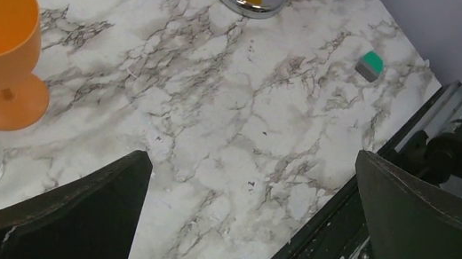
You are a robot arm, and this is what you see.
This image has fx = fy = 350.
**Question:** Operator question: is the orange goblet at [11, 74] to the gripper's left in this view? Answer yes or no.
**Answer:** Yes

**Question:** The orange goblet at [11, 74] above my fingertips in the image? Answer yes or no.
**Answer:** Yes

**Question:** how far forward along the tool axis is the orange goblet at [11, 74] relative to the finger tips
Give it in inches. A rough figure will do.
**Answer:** 5

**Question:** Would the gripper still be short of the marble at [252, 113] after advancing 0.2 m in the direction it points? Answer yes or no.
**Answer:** Yes

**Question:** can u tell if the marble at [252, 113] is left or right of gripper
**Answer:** left

